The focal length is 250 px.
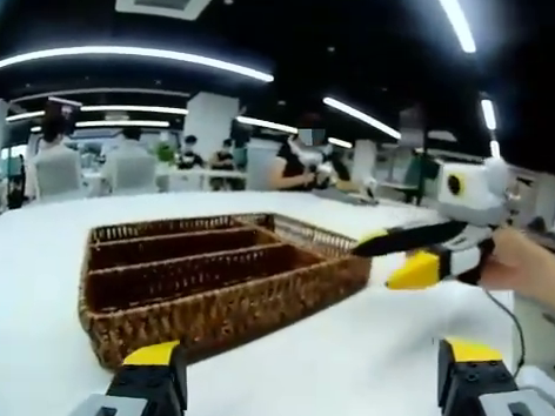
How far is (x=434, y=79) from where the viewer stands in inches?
98.38

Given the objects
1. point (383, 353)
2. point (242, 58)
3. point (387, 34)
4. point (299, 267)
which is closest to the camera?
point (383, 353)

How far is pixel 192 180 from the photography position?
2.48 meters

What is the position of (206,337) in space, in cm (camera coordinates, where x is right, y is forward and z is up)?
(-5.8, 17.1, -10.0)

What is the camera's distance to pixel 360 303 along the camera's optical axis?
26.6 centimetres

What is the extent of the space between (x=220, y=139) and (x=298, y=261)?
380.8 cm

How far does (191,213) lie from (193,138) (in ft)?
10.95

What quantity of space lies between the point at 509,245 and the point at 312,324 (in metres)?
0.23

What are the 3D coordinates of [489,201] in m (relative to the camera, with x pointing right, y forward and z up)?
(0.209, 0.182, 0.014)

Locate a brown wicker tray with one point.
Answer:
(215, 284)

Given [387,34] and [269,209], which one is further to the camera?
[387,34]

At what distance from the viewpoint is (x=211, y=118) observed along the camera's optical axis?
3712 mm

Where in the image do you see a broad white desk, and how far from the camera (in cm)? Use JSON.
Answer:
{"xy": [334, 384], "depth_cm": 14.4}

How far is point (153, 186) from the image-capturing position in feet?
6.66

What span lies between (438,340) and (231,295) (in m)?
0.21

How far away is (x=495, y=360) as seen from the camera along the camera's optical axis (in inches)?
2.17

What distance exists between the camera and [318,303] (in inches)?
9.93

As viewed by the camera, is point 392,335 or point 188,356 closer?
point 188,356

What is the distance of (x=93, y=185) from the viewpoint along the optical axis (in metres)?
1.79
